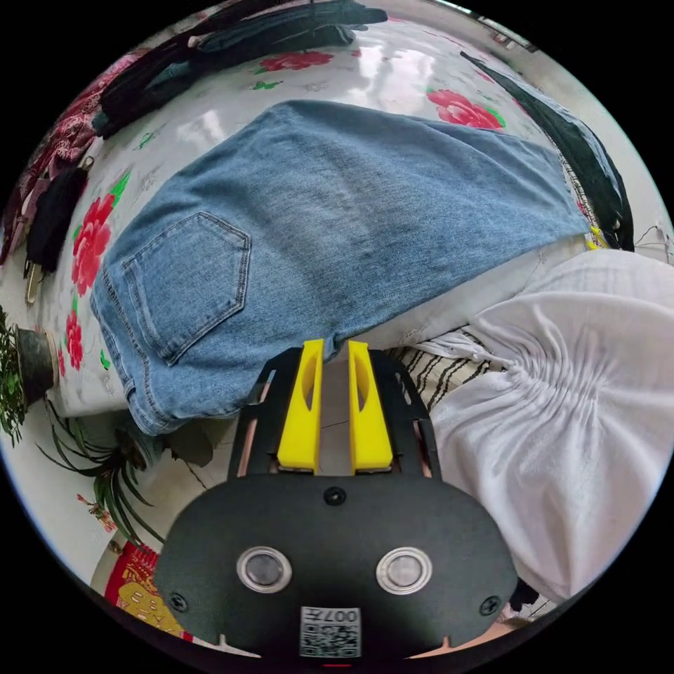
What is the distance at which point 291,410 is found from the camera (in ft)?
0.253

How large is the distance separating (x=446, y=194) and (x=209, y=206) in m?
0.240

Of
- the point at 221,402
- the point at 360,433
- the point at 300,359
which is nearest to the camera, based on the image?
the point at 360,433

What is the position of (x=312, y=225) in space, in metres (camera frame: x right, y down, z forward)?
(-0.023, -0.100, 0.151)

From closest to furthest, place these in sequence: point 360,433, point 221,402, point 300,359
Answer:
point 360,433
point 300,359
point 221,402

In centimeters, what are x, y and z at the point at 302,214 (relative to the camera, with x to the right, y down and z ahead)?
(-3.2, -11.1, 14.9)

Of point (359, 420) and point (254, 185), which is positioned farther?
point (254, 185)

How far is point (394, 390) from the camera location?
0.285 ft

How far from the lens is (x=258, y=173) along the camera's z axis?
0.138 meters

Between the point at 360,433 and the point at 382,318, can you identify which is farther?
the point at 382,318

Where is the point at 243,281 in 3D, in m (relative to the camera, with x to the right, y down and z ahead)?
(-0.080, -0.051, 0.150)

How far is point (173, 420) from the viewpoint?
0.144m

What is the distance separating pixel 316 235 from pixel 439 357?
0.162 m

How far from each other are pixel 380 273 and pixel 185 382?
19.7 cm

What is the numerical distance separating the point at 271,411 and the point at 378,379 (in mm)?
51

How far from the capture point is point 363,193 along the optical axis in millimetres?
151

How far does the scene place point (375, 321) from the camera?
166 mm

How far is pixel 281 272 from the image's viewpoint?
0.155 meters

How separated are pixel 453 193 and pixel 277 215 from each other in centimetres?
18.3

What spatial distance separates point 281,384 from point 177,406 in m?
0.133

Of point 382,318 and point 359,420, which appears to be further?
point 382,318

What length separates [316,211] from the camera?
0.492ft

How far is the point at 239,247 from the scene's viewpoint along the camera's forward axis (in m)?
0.148
